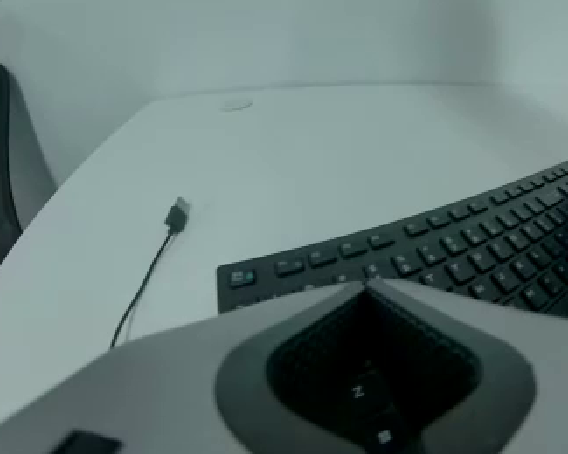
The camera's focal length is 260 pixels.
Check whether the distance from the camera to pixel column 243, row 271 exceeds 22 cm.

No

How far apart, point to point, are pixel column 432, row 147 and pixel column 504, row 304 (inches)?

8.6

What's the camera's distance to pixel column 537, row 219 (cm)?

15.4

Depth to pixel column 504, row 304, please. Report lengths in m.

0.125

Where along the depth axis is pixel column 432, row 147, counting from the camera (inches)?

10.9

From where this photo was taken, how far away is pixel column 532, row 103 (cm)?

34.1

